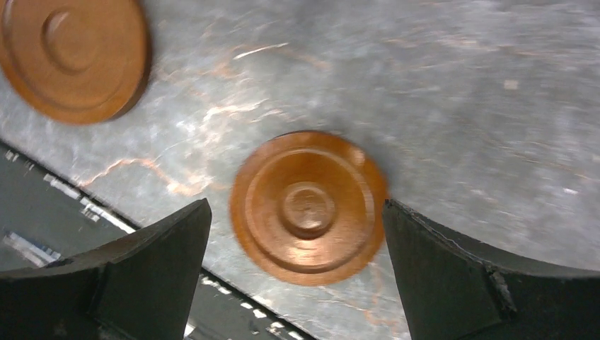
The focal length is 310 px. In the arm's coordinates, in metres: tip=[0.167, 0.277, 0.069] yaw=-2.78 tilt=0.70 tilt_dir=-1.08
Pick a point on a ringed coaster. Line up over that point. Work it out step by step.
Ringed coaster: pixel (309, 194)
Spot straight below the gripper: (305, 180)
Gap right in the picture ≈ 0.002 m
Gap up in the picture ≈ -0.011 m
Picture right, in the arm's axes = (cos(yaw), sin(yaw)) = (cos(-2.78), sin(-2.78)) = (-0.935, -0.354)
Picture up, in the arm's axes = (-sin(yaw), cos(yaw)) = (0.354, -0.935)
Move = gap right · picture right + gap up · picture up = 0.002 · (-0.935, -0.354) + (-0.011) · (0.354, -0.935) = (-0.006, 0.010) m
Target = tip + move = (0.167, 0.277) + (-0.006, 0.010) = (0.161, 0.287) m
Length of the move = √((-0.006)² + 0.010²) = 0.012 m
Lined up to begin with (within 0.02 m)? 0.012 < 0.02, so yes
